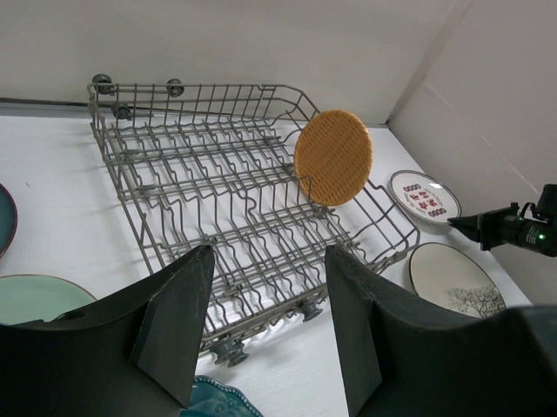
Q1. Estimate how far from the lens the orange-brown plate @ (333, 156) is. Roughly is fine. Write numbers in words.
A1. twenty-five inches

Q2. Range to the rack @ (201, 87)? Roughly is fine. Write numbers in words.
A2. twenty-six inches

Q3. How far back from the lens is the surface at (150, 280)? Roughly is fine. Write numbers in words.
A3. four inches

Q4. Say how far the surface at (242, 86) is from the surface at (150, 280). Roughly is fine. Write numbers in words.
A4. twenty-six inches

Q5. Distance of the surface at (392, 64) from the lens? Roughly is fine. Write numbers in words.
A5. thirty-four inches

Q6. Tell me the distance from the viewpoint to the surface at (242, 86). Roughly is fine. Write numbers in words.
A6. twenty-eight inches

Q7. what depth is the surface at (230, 179) at
Roughly is fine. Write numbers in words.
A7. twenty-five inches

Q8. What depth does the camera see the surface at (473, 151) at? Roughly is fine. Write numbers in words.
A8. thirty-three inches

